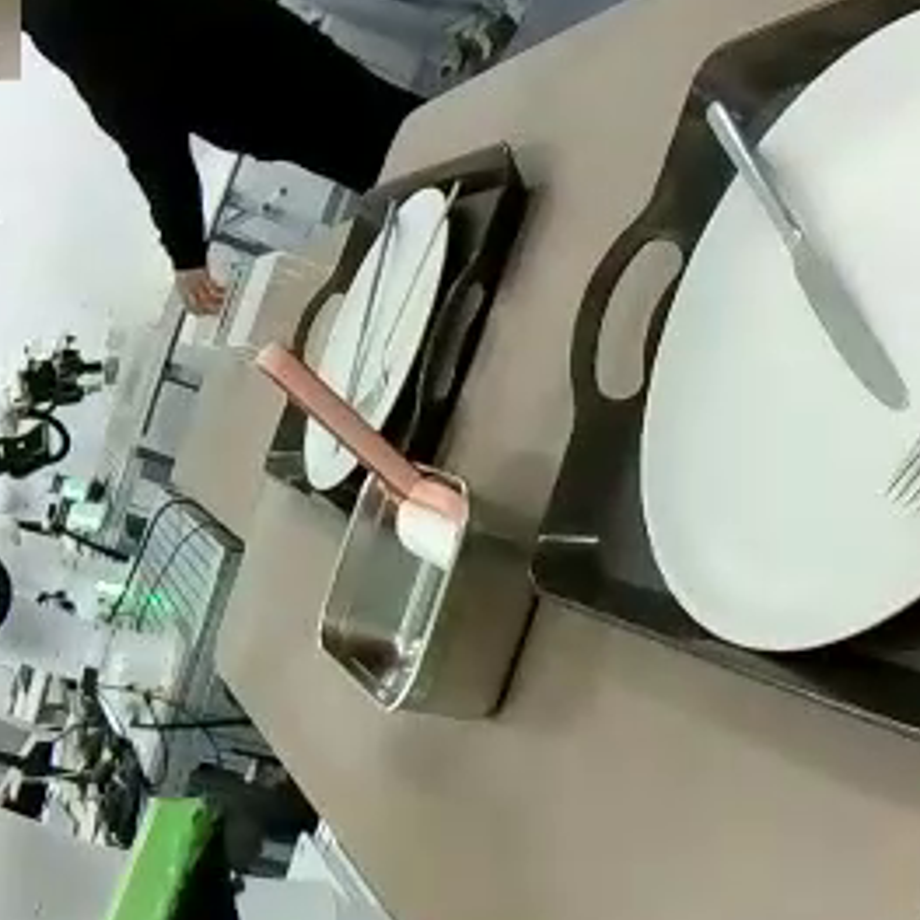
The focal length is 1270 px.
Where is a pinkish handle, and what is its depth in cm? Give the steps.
Position in the image: (278, 358)
Edge pixels: (262, 349), (416, 491)
Apparent size = √((416 − 262)² + (491 − 349)²) = 209 px
Real size ≈ 11.2 cm
Depth = focal length × real size / apparent size = 1270 × 11.2 / 209 = 68.1 cm
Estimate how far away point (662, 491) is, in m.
0.54
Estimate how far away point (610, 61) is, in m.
0.82
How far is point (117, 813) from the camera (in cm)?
217.8
